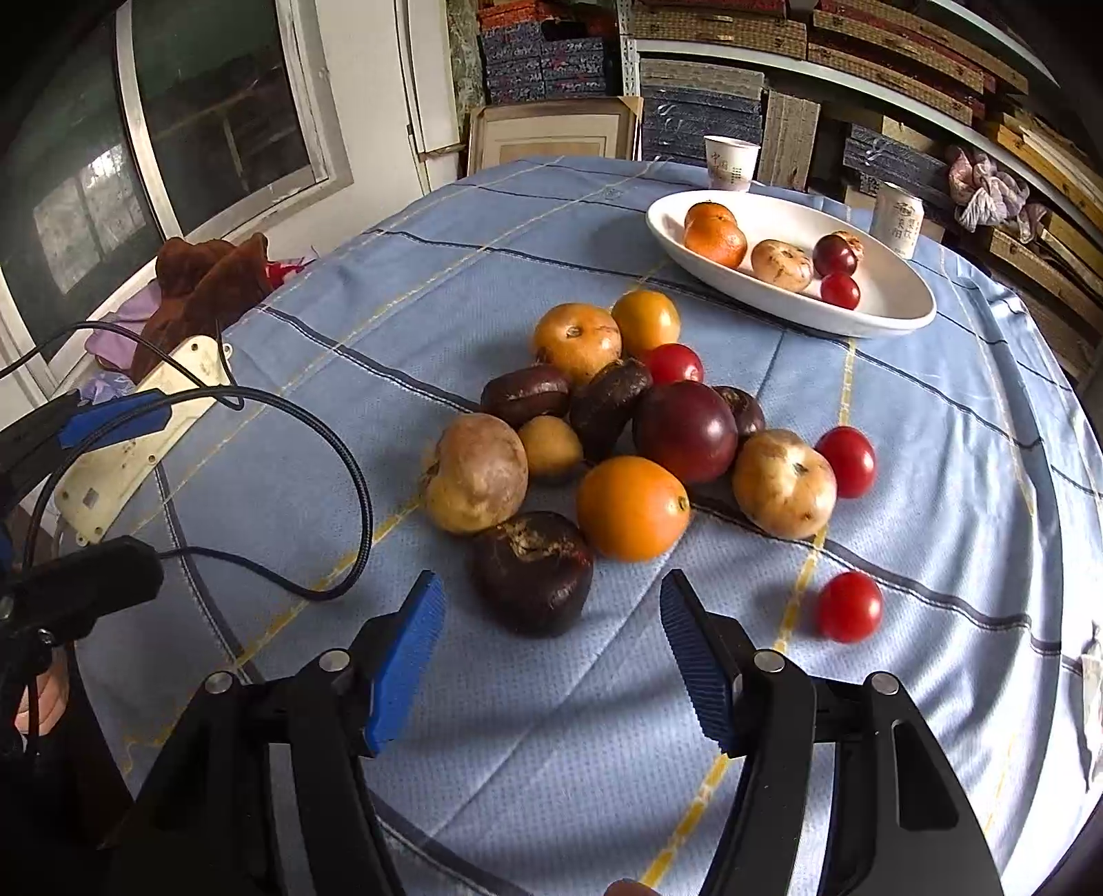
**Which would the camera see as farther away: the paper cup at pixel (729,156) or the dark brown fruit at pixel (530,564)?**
the paper cup

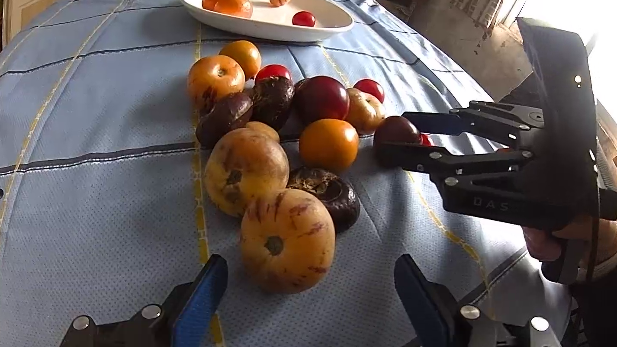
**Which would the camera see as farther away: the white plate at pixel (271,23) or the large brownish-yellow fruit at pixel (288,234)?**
the white plate

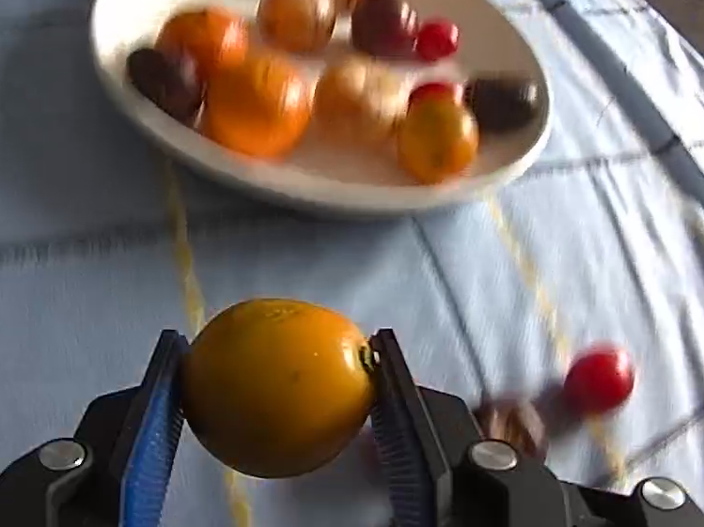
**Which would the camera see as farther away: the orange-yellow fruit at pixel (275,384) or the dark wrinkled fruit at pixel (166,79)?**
the dark wrinkled fruit

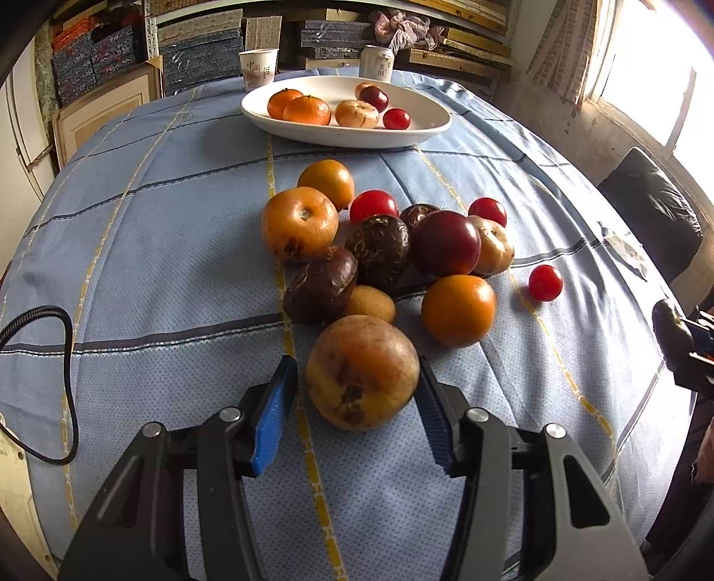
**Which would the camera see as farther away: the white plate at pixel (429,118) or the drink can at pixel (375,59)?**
the drink can

